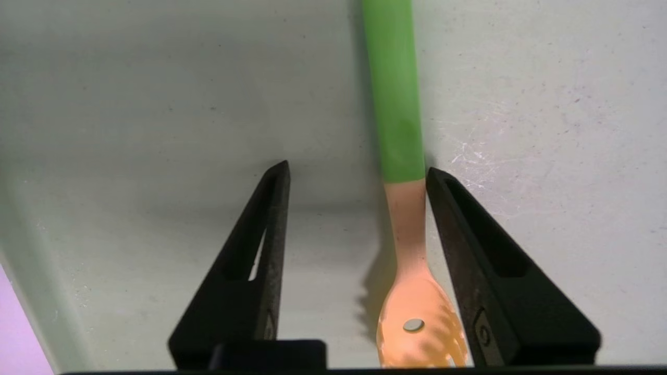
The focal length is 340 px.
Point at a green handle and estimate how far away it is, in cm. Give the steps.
Pixel: (406, 150)
Edge pixels: (372, 92), (418, 87)
Size in the image = √((418 − 372)² + (92 − 87)²) = 46 px
Actual size ≈ 1.4 cm
Depth = focal length × actual size ÷ size in the image = 340 × 1.4 ÷ 46 = 10.3 cm
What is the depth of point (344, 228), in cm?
13.4
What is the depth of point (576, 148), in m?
0.125
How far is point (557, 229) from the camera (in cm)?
13.9
